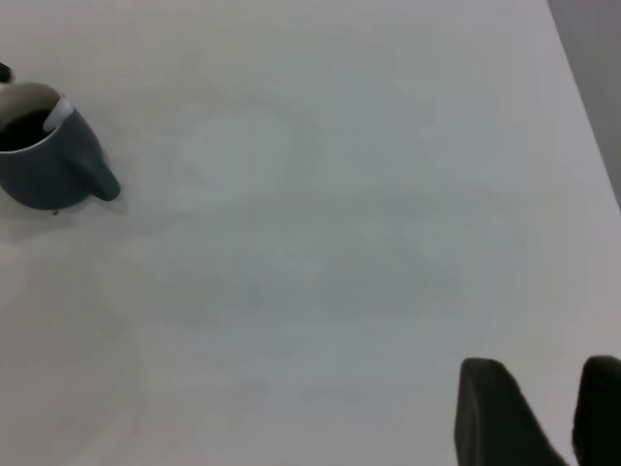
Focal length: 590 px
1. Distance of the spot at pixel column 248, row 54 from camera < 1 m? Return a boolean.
True
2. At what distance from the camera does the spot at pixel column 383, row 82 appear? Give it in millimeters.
I'd estimate 625 mm.
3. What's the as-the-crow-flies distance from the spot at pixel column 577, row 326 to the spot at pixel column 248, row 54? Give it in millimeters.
Close to 423 mm.
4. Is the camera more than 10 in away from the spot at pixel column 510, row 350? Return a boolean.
True
